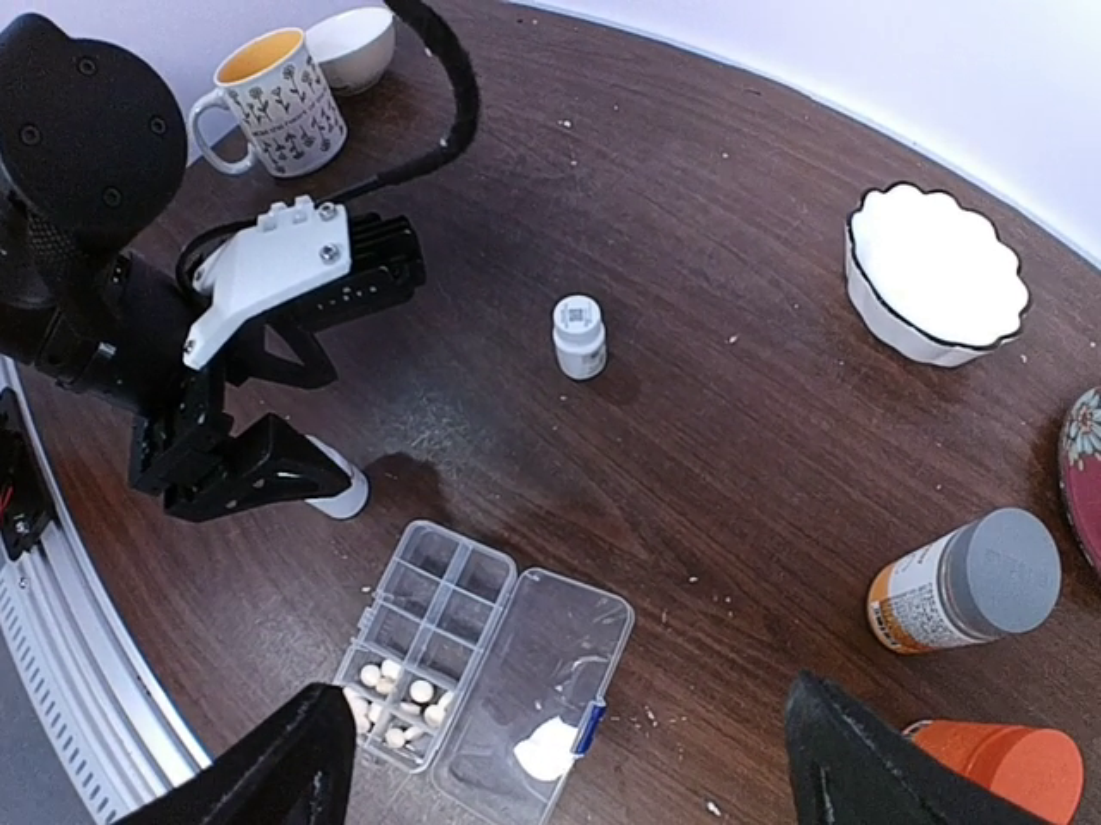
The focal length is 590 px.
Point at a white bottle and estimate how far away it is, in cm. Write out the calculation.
Location: (578, 325)
Endpoints: (554, 339), (604, 335)
Size in pixels = √((604 - 554)² + (339 - 335)²) = 50 px
Actual size ≈ 2.8 cm
Depth = focal length × actual size / size in pixels = 590 × 2.8 / 50 = 33.0 cm
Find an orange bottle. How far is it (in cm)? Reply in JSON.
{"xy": [976, 755], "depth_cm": 16.4}
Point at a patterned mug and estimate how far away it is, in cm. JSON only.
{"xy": [269, 85], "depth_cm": 38.1}
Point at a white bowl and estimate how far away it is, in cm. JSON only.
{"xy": [938, 291], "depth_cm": 34.2}
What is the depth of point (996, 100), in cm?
35.0
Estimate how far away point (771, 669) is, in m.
0.269
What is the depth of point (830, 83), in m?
0.457
